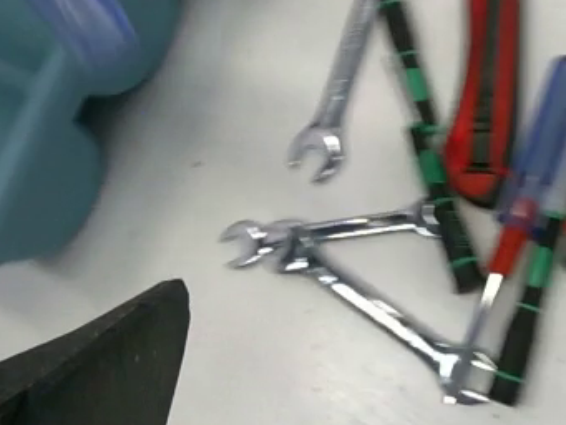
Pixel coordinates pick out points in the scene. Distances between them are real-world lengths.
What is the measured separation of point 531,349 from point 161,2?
32.1cm

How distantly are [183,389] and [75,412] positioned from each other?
0.317 metres

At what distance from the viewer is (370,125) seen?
381 mm

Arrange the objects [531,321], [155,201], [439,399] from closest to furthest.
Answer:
[531,321], [439,399], [155,201]

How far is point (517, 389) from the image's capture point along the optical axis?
297 millimetres

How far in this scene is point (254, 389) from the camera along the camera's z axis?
384 millimetres

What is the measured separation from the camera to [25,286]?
1.635ft

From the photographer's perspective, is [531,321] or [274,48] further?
[274,48]

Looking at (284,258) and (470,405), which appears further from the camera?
(284,258)

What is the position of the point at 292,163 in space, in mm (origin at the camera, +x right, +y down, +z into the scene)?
(7, -30, 403)

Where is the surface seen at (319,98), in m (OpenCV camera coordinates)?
(0.023, -0.070, 0.404)

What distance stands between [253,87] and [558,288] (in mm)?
232

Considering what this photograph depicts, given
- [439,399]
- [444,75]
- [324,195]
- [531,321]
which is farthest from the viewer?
[324,195]

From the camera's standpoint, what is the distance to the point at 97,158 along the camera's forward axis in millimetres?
466

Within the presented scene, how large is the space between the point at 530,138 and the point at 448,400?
14.0cm

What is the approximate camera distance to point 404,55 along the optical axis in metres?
0.367

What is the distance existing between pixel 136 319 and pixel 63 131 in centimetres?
31.7

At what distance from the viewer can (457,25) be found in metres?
0.366

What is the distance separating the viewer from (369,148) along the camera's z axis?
37.9 centimetres

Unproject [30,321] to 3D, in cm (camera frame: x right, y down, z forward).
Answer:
(-17.3, 7.6, 48.9)

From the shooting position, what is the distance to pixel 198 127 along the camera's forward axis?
1.471 feet

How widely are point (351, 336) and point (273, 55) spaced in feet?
0.621
